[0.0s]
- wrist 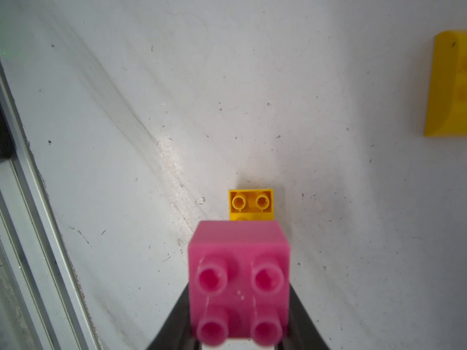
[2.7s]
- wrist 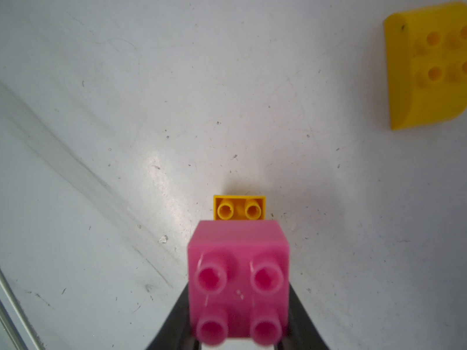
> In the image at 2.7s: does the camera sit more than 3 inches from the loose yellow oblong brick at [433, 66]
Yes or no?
yes
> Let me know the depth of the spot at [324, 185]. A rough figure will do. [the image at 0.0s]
6 inches
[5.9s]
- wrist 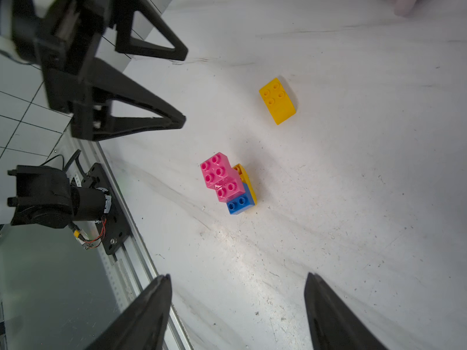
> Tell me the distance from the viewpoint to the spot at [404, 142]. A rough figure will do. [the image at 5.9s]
9 inches
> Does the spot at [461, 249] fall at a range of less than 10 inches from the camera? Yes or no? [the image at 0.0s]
yes
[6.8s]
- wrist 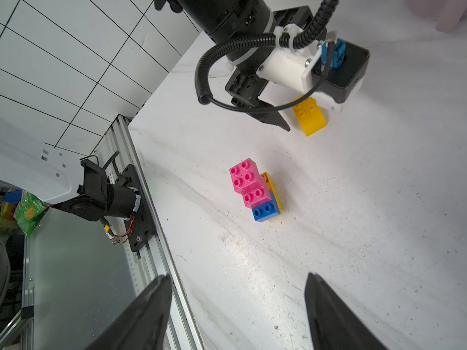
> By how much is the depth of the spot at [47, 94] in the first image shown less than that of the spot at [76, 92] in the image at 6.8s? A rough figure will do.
14 inches
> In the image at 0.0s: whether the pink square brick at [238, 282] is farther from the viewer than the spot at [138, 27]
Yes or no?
no
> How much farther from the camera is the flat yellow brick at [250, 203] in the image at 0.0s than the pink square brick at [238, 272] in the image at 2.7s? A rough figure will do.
3 inches
